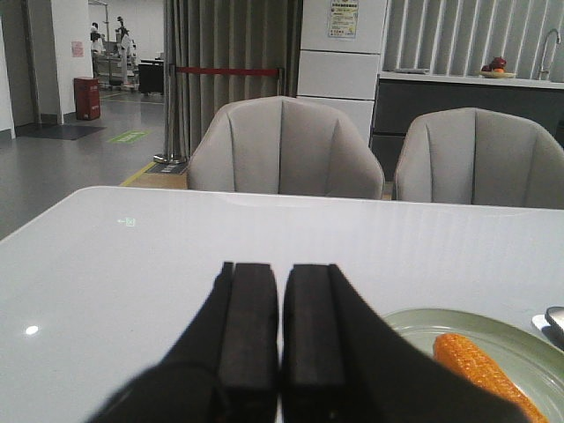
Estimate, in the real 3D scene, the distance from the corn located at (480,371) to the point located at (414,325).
approx. 10.0 cm

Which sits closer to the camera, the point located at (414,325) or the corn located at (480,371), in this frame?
the corn

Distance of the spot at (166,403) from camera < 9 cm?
yes

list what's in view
A white table, two light padded chairs, a pale green plate with an orange corn-like item, dark gripper fingers, a grey curtain, cabinets with a counter, and a red bin in the background.

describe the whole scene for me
The dark gripper fingers are over a mostly empty white table, with a pale green plate holding an orange, bumpy corn-like item at the lower right. Two light padded chairs sit on the far side of the table. Behind them are a grey curtain, white and dark cabinets, and an open grey-floored area on the left.

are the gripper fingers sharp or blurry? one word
Blurry

